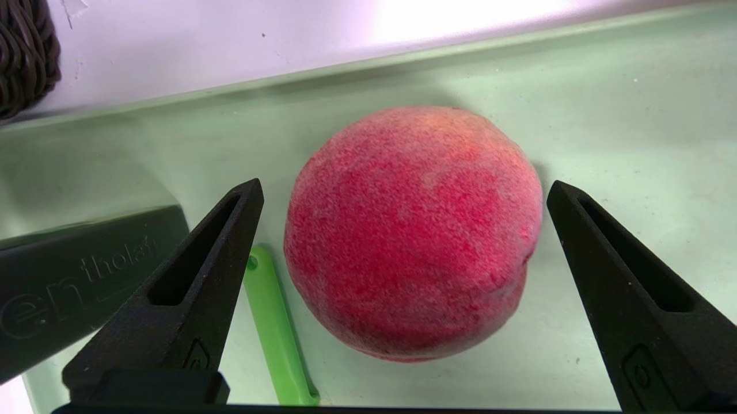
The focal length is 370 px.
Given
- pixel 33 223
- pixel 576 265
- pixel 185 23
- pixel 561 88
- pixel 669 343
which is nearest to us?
pixel 669 343

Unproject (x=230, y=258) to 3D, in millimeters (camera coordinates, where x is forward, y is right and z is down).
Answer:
(94, -35, 12)

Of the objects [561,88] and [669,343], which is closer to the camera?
[669,343]

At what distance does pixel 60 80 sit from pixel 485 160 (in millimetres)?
192

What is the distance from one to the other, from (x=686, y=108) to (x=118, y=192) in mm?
226

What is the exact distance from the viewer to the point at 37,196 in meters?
0.18

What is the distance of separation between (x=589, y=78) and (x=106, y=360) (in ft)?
0.49

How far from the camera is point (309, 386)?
16.7cm

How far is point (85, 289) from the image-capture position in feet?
0.37

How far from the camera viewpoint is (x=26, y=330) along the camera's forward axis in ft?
0.32

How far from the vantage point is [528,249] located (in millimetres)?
77

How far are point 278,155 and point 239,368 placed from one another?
0.10 m

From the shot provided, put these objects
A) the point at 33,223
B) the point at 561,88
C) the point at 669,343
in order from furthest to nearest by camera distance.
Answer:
1. the point at 33,223
2. the point at 561,88
3. the point at 669,343

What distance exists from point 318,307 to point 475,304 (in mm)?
36

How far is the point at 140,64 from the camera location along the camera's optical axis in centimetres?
15.7

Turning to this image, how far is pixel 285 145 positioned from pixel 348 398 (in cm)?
11.4

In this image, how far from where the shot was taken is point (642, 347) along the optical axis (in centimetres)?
7.3

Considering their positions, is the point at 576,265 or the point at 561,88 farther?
the point at 561,88

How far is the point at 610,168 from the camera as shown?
12.9cm

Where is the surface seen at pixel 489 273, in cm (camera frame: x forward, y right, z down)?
(7.1, 2.2, 1.2)

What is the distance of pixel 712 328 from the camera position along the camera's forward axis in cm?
6.7

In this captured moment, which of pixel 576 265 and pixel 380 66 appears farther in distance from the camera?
pixel 380 66

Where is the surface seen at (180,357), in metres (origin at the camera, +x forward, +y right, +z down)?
(0.067, -0.034, 0.027)
